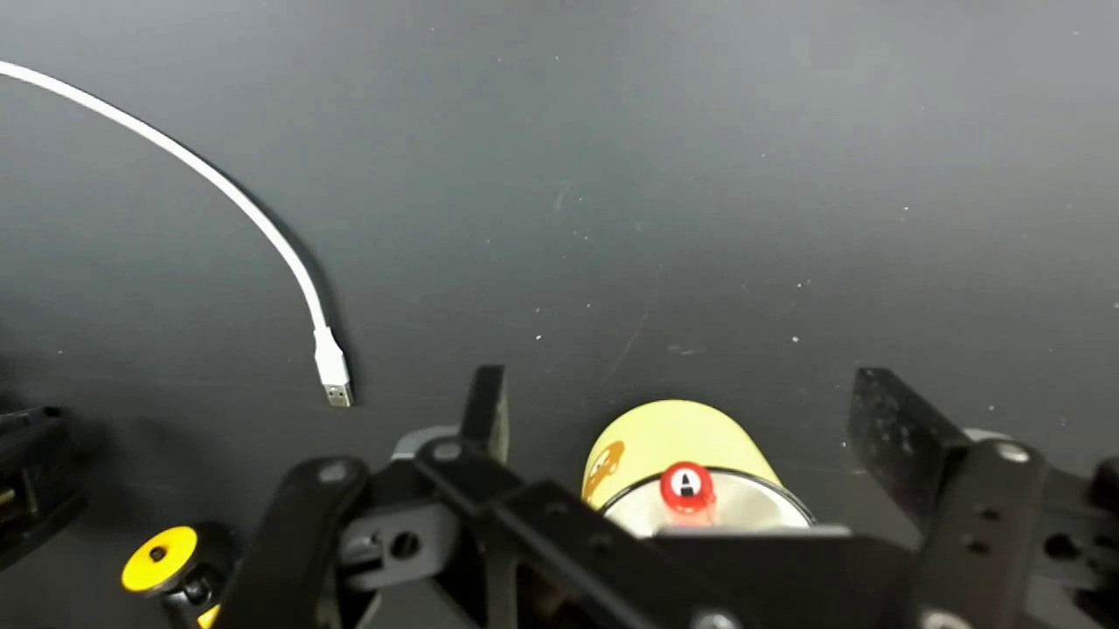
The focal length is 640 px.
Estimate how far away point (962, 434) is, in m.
0.128
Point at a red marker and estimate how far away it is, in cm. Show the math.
Location: (685, 479)
Edges: (661, 494), (714, 494)
Span in the image = 714 - 661 = 53 px
Real span ~ 1.7 cm
Distance from the camera = focal length * real span / span in the image = 640 * 1.7 / 53 = 20.5 cm
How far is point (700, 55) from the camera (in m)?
0.275
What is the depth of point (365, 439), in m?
0.324
